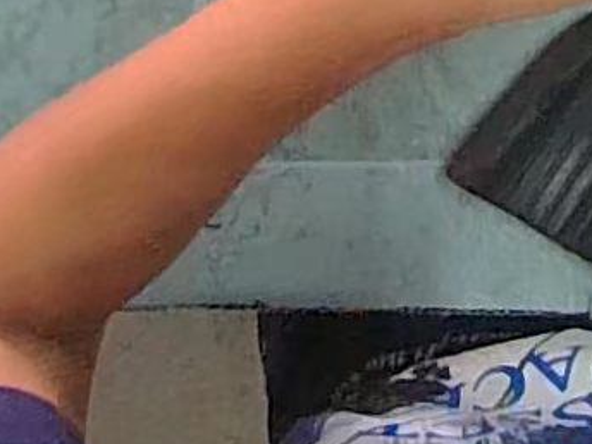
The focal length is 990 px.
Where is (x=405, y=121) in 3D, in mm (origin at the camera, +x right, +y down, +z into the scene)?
(47, -43, 423)

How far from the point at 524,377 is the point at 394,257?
78 mm

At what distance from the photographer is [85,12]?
0.457 metres

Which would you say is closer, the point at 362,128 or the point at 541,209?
the point at 541,209

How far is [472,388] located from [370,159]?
0.353ft

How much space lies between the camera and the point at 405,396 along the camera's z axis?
1.395 ft

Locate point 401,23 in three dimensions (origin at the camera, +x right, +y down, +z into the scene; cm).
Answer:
(2.7, -5.2, 25.3)

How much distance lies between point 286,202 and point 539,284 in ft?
0.386

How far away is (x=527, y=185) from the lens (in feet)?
1.274

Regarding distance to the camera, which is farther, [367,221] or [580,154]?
[367,221]

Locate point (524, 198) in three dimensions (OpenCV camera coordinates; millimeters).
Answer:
(92, -9, 389)

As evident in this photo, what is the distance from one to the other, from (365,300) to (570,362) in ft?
0.322

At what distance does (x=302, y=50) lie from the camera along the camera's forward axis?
26.8 cm

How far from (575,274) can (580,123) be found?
6.7 centimetres

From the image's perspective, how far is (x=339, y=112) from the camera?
1.414ft

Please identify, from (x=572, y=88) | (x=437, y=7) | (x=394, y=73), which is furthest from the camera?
(x=394, y=73)

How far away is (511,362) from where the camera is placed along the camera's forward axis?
0.406m

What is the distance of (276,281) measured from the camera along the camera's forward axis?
0.452m

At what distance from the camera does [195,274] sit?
1.516 ft

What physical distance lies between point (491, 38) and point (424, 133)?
0.050 meters

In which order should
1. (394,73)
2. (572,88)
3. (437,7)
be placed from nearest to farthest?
1. (437,7)
2. (572,88)
3. (394,73)

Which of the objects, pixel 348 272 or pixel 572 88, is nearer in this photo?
pixel 572 88

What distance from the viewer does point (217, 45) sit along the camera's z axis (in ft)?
0.924
